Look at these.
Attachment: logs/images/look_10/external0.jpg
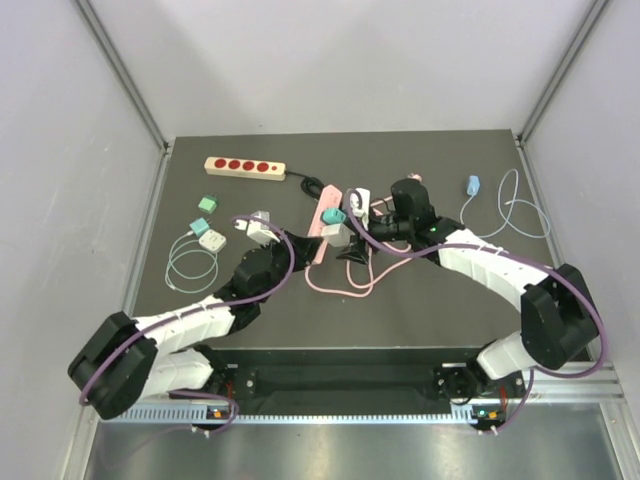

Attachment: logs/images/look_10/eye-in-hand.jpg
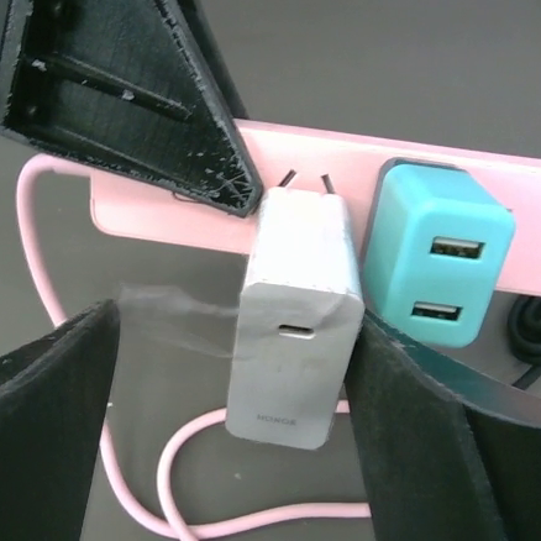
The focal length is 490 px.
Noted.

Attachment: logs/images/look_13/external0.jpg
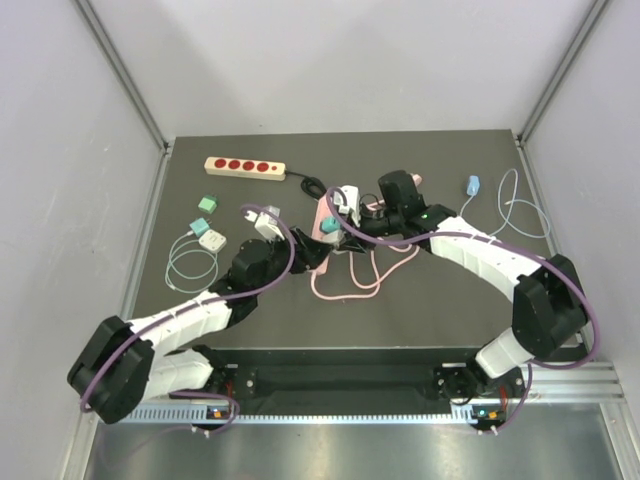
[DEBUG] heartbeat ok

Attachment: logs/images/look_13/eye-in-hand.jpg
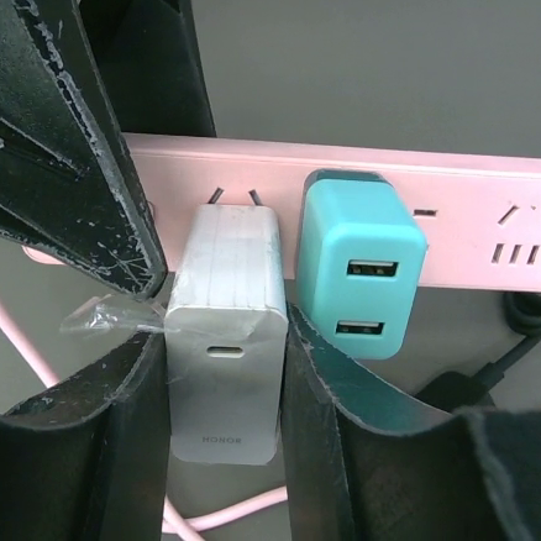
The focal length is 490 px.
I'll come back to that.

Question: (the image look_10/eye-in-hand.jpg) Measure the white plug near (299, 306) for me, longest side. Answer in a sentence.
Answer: I'd put the white plug near (299, 306) at 0.074 m.

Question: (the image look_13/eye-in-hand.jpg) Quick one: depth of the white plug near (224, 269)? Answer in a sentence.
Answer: It's 0.125 m away.

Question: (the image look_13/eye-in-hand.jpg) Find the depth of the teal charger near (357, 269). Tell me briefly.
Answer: 0.122 m or so.

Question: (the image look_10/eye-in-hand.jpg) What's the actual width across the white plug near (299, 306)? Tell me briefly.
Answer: About 0.029 m, judging by the image.

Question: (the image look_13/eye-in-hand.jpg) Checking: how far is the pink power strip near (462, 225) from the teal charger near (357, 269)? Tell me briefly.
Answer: Somewhere around 0.061 m.

